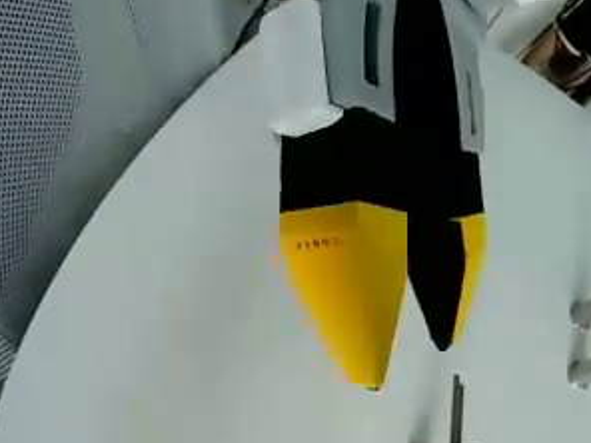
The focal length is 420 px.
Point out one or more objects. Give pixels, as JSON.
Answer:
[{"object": "cotter pin", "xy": [452, 416]}]

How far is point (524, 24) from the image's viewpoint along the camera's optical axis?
1.454 m

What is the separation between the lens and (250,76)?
34.2cm

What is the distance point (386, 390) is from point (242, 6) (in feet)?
1.114

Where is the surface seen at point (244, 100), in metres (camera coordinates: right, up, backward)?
(-0.044, 0.094, -0.327)

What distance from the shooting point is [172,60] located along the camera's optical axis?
321 mm

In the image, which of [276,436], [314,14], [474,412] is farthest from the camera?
[474,412]

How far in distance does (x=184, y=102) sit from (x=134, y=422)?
0.223 meters

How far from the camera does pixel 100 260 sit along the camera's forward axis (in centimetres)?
23.9

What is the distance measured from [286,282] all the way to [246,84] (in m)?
0.171

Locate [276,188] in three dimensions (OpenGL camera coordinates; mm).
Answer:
(-14, 22, -292)

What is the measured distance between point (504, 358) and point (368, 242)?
0.227m

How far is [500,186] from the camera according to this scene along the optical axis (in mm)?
347

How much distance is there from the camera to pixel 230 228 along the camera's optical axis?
0.269 m

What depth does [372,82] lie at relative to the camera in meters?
0.099

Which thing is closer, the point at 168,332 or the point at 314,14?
the point at 314,14

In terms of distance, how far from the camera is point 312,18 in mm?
90

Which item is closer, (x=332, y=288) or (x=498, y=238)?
(x=332, y=288)
